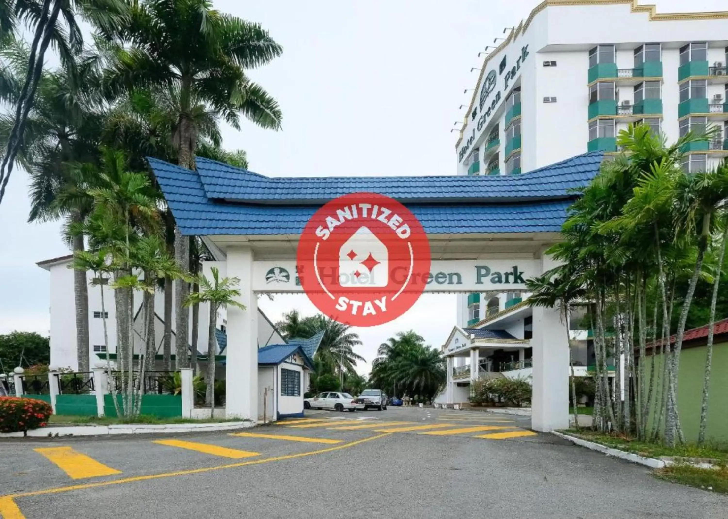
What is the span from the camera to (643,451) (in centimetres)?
1117

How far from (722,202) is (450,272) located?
7328 mm

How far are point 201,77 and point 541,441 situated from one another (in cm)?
1702

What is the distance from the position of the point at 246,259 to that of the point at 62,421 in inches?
253

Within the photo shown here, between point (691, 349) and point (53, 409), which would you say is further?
point (53, 409)

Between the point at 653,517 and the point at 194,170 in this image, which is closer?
the point at 653,517

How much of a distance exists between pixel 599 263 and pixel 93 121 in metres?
21.2

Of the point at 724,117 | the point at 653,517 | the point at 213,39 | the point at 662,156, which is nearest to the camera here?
the point at 653,517

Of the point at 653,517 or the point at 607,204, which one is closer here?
the point at 653,517

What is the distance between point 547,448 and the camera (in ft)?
43.8

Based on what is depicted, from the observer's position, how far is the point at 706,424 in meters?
13.0

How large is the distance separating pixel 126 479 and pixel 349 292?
1022cm

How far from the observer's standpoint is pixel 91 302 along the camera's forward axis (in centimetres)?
4153

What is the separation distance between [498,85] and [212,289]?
4748 cm

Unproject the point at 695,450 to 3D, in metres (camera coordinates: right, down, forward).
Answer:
(5.59, 3.21, 10.84)

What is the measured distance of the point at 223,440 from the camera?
13961mm

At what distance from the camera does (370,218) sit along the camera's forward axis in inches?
703

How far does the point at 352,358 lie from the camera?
222 feet

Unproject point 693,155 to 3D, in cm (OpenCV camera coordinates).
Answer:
(2402, -758, 4688)

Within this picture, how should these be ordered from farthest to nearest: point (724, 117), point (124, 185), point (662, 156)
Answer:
1. point (724, 117)
2. point (124, 185)
3. point (662, 156)

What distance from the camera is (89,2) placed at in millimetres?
14773

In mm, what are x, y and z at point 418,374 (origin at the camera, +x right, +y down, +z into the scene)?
(5735, 12015, 67125)

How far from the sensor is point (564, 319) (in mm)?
17266
